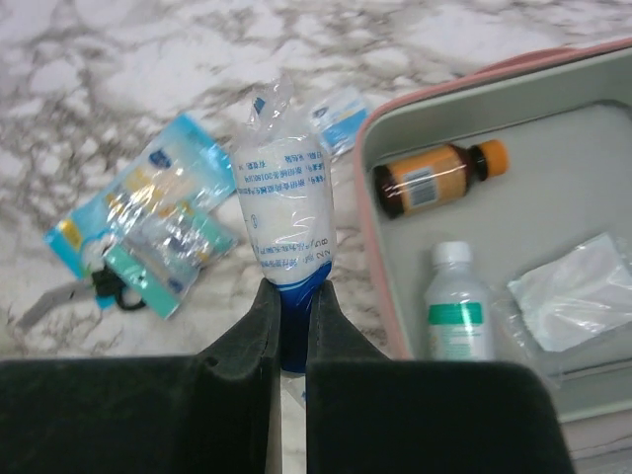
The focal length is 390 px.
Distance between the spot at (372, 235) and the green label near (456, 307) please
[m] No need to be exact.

Straight line: 0.08 m.

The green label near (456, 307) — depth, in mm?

It's about 266 mm away.

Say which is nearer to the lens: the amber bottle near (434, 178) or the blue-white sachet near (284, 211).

That's the blue-white sachet.

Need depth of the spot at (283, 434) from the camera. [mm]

Its depth is about 92 mm.

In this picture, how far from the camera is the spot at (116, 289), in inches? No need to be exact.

I'd say 13 in.

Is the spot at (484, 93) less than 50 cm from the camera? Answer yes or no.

yes

